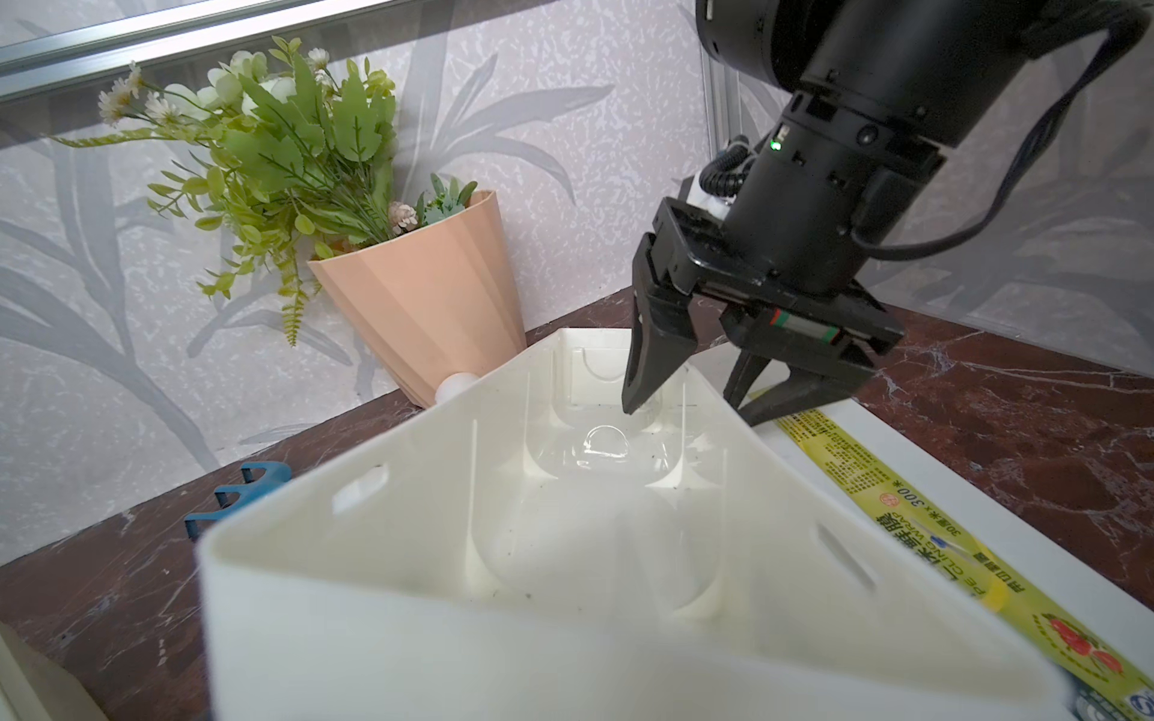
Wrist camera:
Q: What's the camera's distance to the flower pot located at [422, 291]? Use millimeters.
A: 371
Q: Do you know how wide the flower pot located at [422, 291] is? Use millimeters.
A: 162
